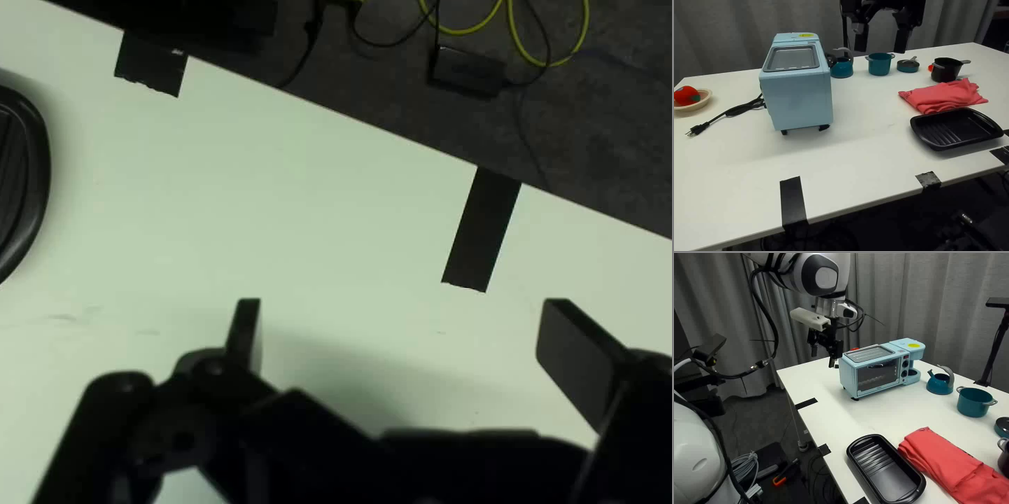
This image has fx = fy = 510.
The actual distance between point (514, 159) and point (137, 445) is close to 1.4 m.
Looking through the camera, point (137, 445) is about 0.1 m away.
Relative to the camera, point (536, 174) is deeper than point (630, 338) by 0.8 m.
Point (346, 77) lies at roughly 1.2 m from the camera.
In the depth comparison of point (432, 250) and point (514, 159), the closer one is point (432, 250).
